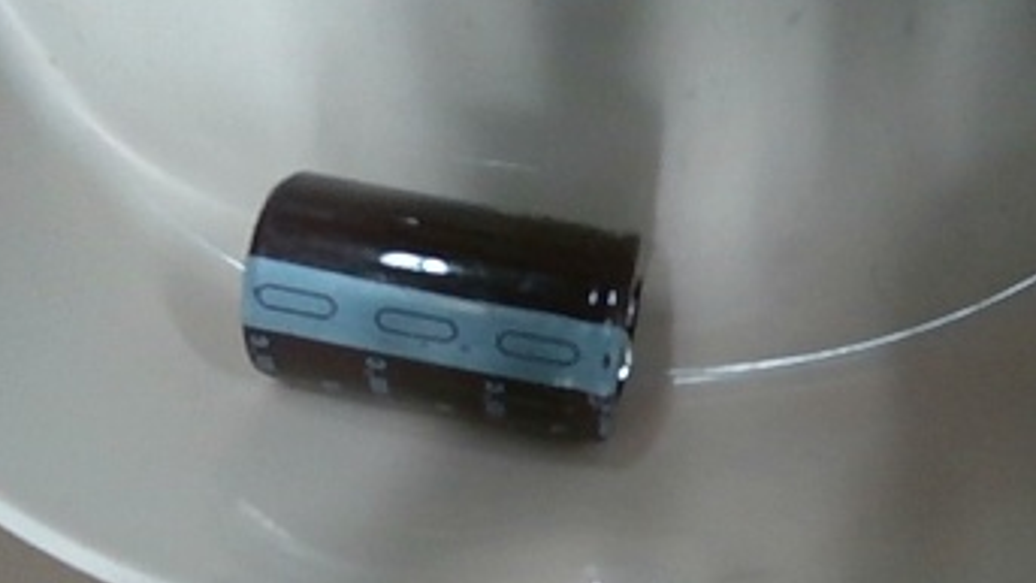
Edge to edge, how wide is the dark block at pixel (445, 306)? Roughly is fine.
1in

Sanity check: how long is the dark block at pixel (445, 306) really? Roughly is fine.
2in

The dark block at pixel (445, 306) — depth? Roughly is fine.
6in

